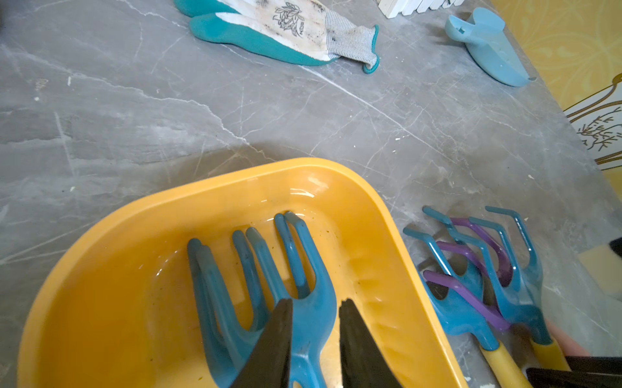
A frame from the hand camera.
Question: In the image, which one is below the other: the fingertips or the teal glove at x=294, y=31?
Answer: The fingertips.

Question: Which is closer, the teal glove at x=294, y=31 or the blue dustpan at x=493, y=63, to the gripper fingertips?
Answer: The teal glove.

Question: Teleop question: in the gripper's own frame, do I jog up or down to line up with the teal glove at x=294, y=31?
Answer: Up.

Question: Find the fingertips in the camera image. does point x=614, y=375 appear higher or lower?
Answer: Lower.

